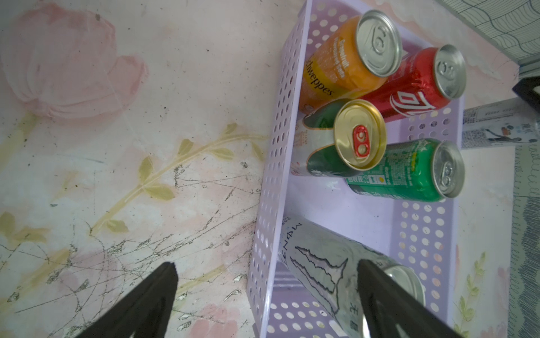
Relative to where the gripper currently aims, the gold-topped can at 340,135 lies 5.9 cm right and 3.9 cm up.
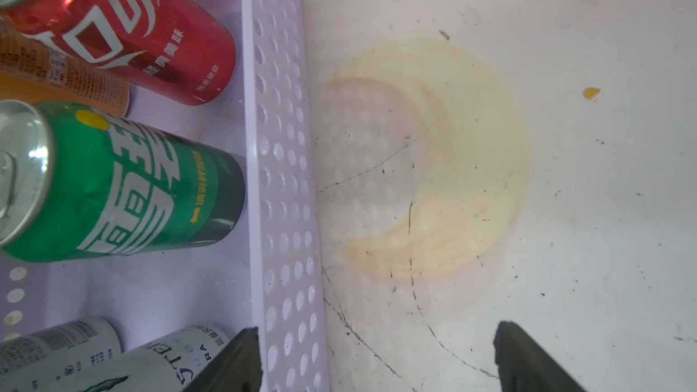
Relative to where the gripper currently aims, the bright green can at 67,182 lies 12.5 cm left and 2.9 cm up.
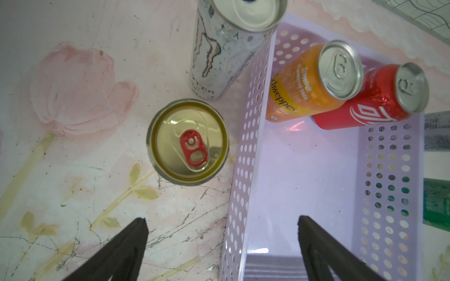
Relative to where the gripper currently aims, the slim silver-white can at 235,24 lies 0.8 cm right and 10.1 cm up.
